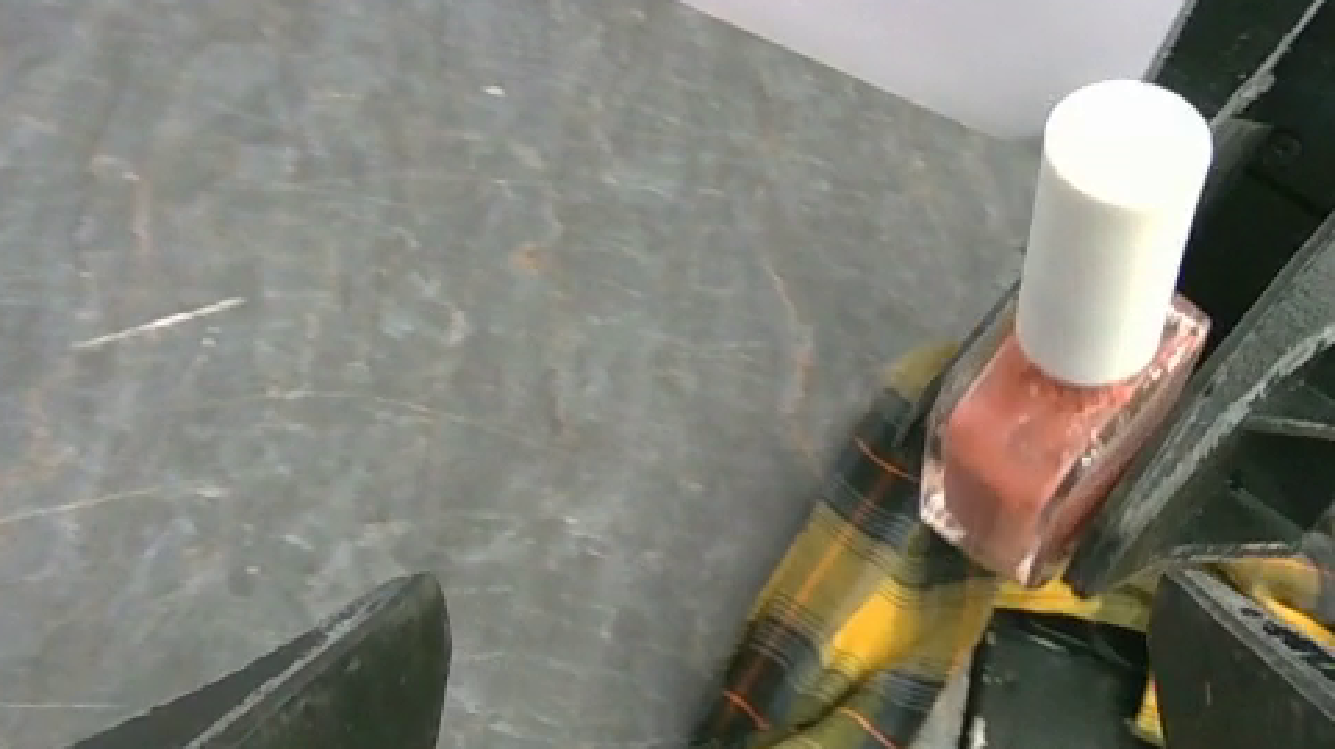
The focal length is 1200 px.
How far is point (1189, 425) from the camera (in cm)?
15.8
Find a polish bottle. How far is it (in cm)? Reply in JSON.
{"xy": [1061, 384], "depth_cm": 13.8}
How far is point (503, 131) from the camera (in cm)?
65.3
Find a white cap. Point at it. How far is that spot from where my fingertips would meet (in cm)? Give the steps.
Where the fingertips would meet: pixel (800, 599), depth ≈ 14.9 cm
White cap: pixel (1128, 140), depth ≈ 11.2 cm
Ahead = object depth - fingertip depth = 11.2 - 14.9 = -3.7 cm
Right of the fingertips ≈ 3.1 cm
Down from the fingertips ≈ -4.7 cm
Straight-line distance = √(ahead² + right² + down²) = √((-3.7)² + 3.1² + (-4.7)²) = 6.7 cm
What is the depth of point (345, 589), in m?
0.480
